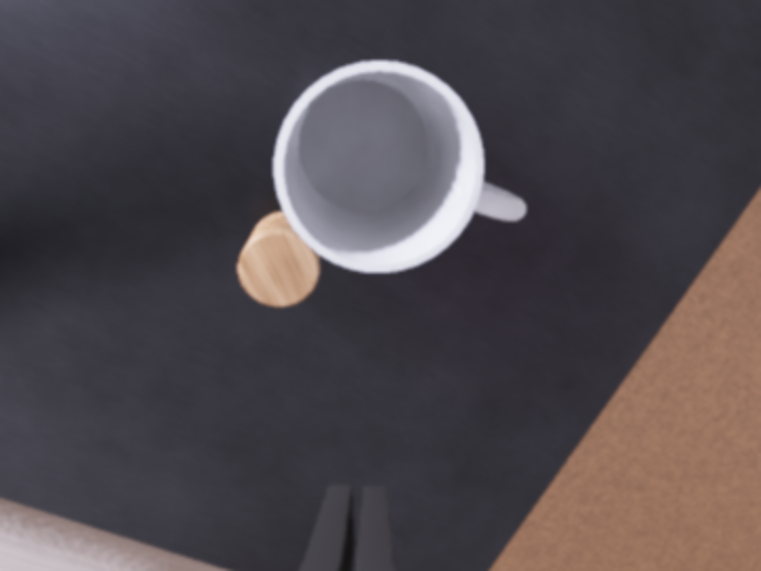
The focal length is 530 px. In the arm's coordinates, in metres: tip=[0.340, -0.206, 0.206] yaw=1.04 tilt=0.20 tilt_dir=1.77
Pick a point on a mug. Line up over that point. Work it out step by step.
Mug: pixel (382, 168)
Where the gripper would land: (339, 243)
Gap right in the picture ≈ 0.026 m
Gap up in the picture ≈ 0.044 m
Picture right, in the arm's axes = (cos(yaw), sin(yaw)) = (cos(1.04), sin(1.04)) = (0.506, 0.862)
Picture up, in the arm's axes = (-sin(yaw), cos(yaw)) = (-0.862, 0.506)
Move = gap right · picture right + gap up · picture up = 0.026 · (0.506, 0.862) + 0.044 · (-0.862, 0.506) = (-0.025, 0.045) m
New position = tip + move = (0.340, -0.206) + (-0.025, 0.045) = (0.315, -0.161) m
Distance to move = √((-0.025)² + 0.045²) = 0.051 m
Already lined up (within 0.02 m)? 0.051 ≥ 0.02, so no
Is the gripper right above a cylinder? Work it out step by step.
Cylinder: pixel (278, 264)
Where the gripper would land: (339, 243)
Gap right in the picture ≈ -0.030 m
Gap up in the picture ≈ 0.004 m
Picture right, in the arm's axes = (cos(yaw), sin(yaw)) = (cos(1.04), sin(1.04)) = (0.506, 0.862)
Picture up, in the arm's axes = (-sin(yaw), cos(yaw)) = (-0.862, 0.506)
Move = gap right · picture right + gap up · picture up = -0.030 · (0.506, 0.862) + 0.004 · (-0.862, 0.506) = (-0.019, -0.024) m
New position = tip + move = (0.340, -0.206) + (-0.019, -0.024) = (0.321, -0.230) m
Distance to move = √((-0.019)² + (-0.024)²) = 0.031 m
Lined up (within 0.02 m)? 0.031 ≥ 0.02, so no
